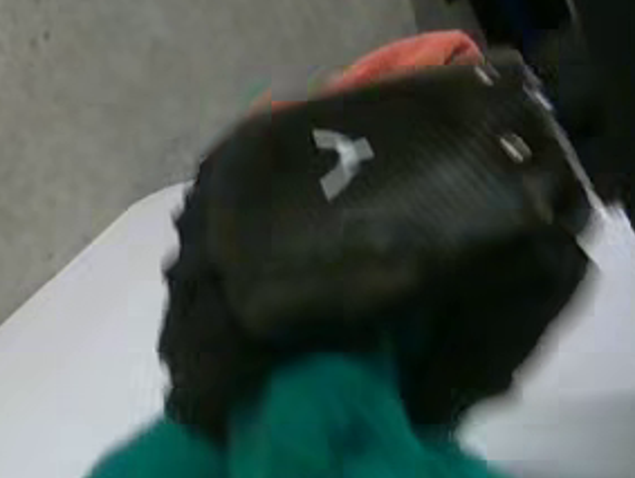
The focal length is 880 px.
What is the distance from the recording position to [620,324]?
1.397 ft

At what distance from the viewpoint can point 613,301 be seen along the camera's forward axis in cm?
44.2

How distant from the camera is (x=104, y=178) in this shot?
0.964 m

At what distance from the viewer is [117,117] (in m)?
0.995

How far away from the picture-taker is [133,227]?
0.895 metres

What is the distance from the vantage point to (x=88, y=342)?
0.675m

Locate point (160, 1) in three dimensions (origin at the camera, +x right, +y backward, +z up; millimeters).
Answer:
(-200, -1091, 303)

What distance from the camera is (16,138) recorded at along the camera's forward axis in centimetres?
86.7

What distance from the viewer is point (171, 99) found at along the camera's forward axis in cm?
108.1

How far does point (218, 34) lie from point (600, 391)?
897 millimetres

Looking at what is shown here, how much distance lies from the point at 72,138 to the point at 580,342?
25.81 inches

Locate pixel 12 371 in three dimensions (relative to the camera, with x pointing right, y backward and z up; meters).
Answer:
(-0.247, -0.697, -0.108)

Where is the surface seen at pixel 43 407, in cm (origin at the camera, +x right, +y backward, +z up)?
(-19.2, -60.8, -11.8)

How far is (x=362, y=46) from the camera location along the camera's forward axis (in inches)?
60.00

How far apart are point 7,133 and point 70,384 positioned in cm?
34.7
